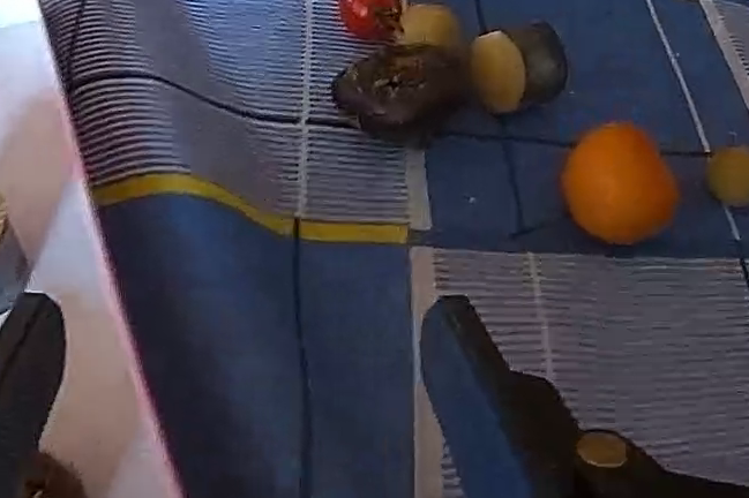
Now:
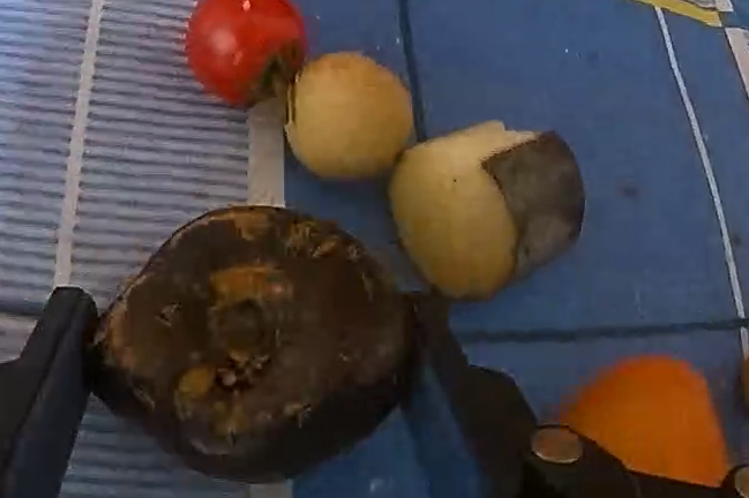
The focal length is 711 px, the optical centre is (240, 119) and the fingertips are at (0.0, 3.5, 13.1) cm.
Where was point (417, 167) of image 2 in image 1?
[477, 48]
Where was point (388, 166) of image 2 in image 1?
[463, 53]
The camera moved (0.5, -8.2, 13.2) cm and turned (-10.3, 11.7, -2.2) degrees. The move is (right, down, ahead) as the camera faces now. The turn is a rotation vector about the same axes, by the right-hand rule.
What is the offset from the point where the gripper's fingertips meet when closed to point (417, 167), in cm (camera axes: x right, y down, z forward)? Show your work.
Match in image 1: (477, 48)
Lens distortion: small
Corrected for the turn = (477, 48) rotated by (10.3, -11.7, 2.2) degrees = (334, -72)
Shift in y = -72 - 167 = -239 px
Pixels from centre = -72 - 119 = -191 px
Depth = (focal length * move down - pixels from centre * move ahead) / shift = (711 * (-8.2) - (-191) * 13.2) / (-239) = (-5830.2 - (-2521.2)) / (-239) = -3309 / (-239) = 13.8 cm
Right of the camera = (x - centre x) * depth / focal length = (417 - 240) * 13.8 / 711 = 3.4 cm
Down from the camera = (y - centre y) * depth / focal length = (167 - 119) * 13.8 / 711 = 0.9 cm
From the fingertips = (right, down, depth) - fingertips = (3.4, 0.9, 13.8) - (0.0, 3.5, 13.1) = (3.4, -2.6, 0.7) cm
Between the fingers? no
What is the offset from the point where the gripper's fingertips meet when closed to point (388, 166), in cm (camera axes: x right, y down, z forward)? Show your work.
Match in image 1: (463, 53)
Lens distortion: small
Corrected for the turn = (463, 53) rotated by (10.3, -11.7, 2.2) degrees = (320, -68)
Shift in y = -68 - 166 = -234 px
Pixels from centre = -68 - 119 = -187 px
Depth = (focal length * move down - pixels from centre * move ahead) / shift = (711 * (-8.2) - (-187) * 13.2) / (-234) = (-5830.2 - (-2468.4)) / (-234) = -3361.8 / (-234) = 14.4 cm
Right of the camera = (x - centre x) * depth / focal length = (388 - 240) * 14.4 / 711 = 3.0 cm
Down from the camera = (y - centre y) * depth / focal length = (166 - 119) * 14.4 / 711 = 1.0 cm
From the fingertips = (right, down, depth) - fingertips = (3.0, 1.0, 14.4) - (0.0, 3.5, 13.1) = (3.0, -2.5, 1.3) cm
Between the fingers? no
